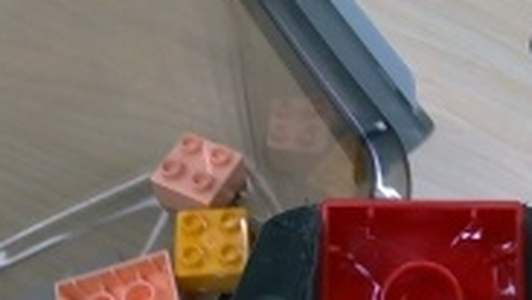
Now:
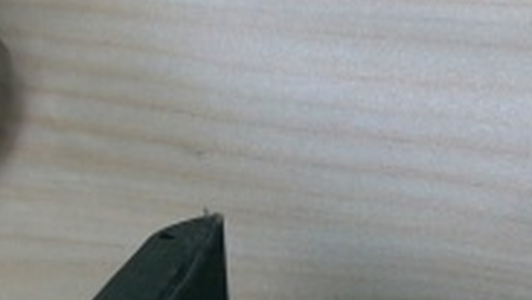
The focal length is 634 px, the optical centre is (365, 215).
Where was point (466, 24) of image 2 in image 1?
out of view
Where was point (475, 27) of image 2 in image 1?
out of view
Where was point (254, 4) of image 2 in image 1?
out of view
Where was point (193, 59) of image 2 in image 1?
out of view
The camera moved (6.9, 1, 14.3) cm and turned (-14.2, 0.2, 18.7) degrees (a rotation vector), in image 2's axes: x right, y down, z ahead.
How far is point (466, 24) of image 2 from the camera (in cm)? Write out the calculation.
Match in image 1: out of view, so can't triangulate
Depth by eye ≈ 13.9 cm
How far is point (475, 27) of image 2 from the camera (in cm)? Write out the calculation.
Match in image 1: out of view, so can't triangulate
Depth by eye ≈ 13.8 cm
